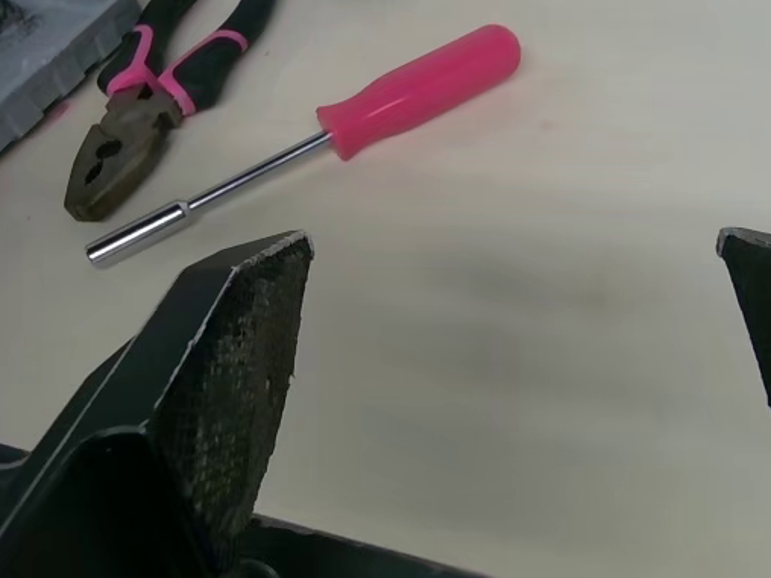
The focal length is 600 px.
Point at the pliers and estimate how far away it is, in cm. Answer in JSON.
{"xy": [149, 93], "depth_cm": 23.7}
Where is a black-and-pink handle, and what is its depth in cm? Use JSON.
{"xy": [193, 81], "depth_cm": 23.8}
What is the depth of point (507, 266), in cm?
18.6
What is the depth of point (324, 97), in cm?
24.6
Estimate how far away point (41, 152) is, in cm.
23.3
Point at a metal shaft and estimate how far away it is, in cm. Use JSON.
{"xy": [176, 214], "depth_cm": 20.4}
